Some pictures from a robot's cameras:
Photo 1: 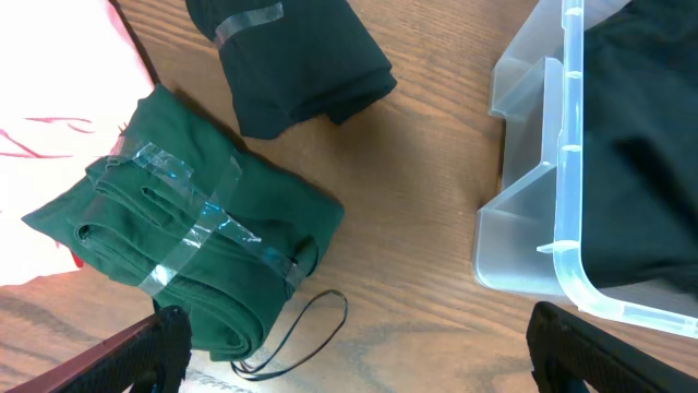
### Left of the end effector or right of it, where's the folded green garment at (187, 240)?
left

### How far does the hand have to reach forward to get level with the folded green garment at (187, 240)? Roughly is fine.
Something like 12 cm.

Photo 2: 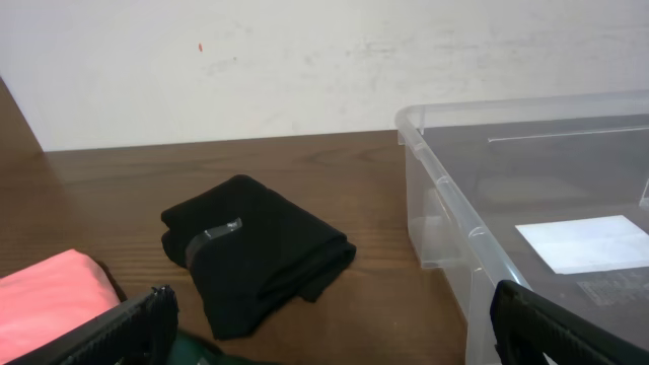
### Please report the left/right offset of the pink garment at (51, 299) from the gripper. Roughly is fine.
Roughly 23 cm left.

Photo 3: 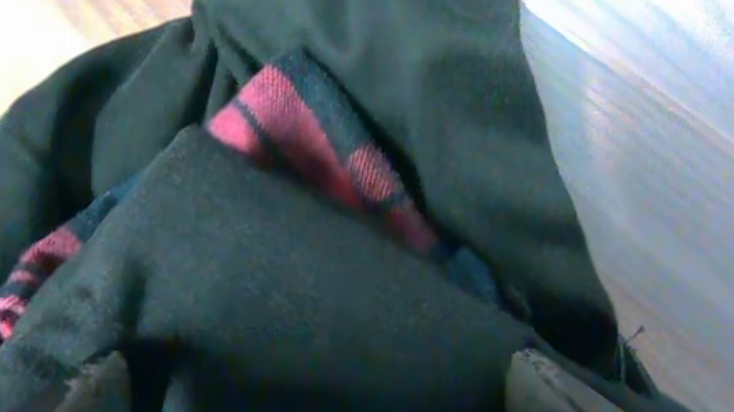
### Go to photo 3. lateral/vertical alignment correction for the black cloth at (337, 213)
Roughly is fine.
Shift it 0 cm right and 3 cm up.

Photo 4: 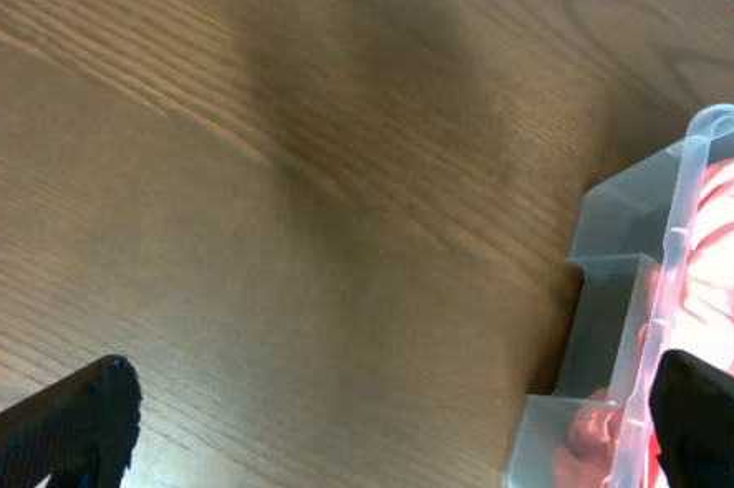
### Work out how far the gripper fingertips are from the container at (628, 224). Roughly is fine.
That's about 30 cm.

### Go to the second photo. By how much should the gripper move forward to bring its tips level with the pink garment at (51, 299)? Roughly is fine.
Around 13 cm to go.

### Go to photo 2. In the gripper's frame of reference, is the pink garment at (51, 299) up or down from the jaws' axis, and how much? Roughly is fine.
You need 14 cm down.

